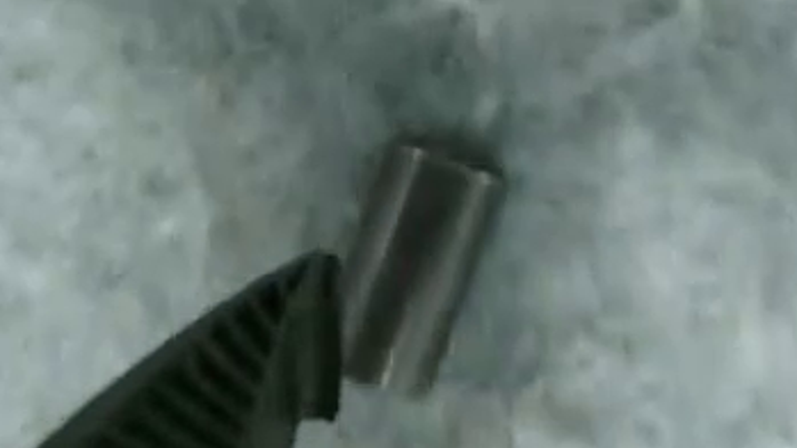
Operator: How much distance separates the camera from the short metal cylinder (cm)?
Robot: ~14.2 centimetres.
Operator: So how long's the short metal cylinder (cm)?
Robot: ~3.4 centimetres.
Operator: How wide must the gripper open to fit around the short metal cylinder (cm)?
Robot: ~1.8 centimetres.
